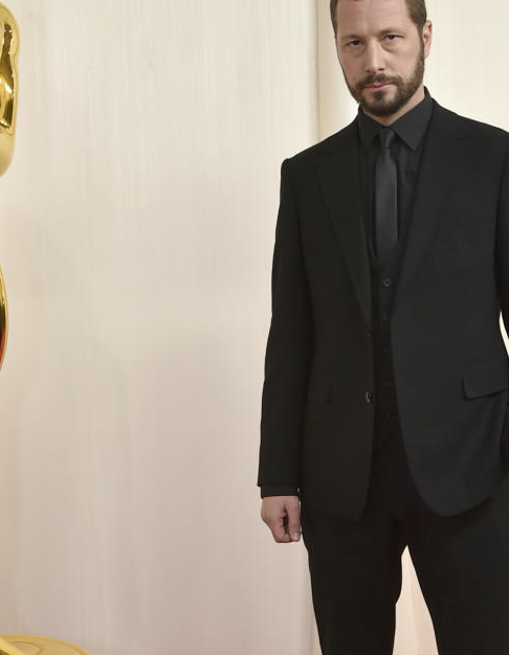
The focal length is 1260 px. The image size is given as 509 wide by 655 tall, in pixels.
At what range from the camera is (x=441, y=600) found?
1.97 metres

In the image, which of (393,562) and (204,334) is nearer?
(393,562)

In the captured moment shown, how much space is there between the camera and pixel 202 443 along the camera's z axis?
9.46ft

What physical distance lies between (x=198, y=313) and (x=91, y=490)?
462mm

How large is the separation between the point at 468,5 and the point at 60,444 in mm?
1402

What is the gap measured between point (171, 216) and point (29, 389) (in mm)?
494

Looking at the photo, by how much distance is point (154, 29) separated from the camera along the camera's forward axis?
9.35 feet

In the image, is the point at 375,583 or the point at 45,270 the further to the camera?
the point at 45,270

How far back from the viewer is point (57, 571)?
2783 mm

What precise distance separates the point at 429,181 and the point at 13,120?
0.72 meters

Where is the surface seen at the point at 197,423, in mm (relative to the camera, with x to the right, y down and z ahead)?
(-129, 218, 2878)

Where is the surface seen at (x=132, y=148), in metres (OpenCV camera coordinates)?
(-0.26, -0.39, 2.83)

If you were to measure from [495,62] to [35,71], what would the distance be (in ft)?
3.55

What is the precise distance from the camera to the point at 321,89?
292 cm

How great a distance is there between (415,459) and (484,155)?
0.49 metres

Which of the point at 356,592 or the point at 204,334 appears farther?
the point at 204,334

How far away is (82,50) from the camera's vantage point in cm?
280

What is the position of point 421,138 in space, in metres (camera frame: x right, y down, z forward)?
(0.27, -0.30, 2.04)

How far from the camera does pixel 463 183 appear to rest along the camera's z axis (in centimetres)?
198

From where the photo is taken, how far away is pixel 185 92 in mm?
2868

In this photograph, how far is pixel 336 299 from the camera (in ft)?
6.67
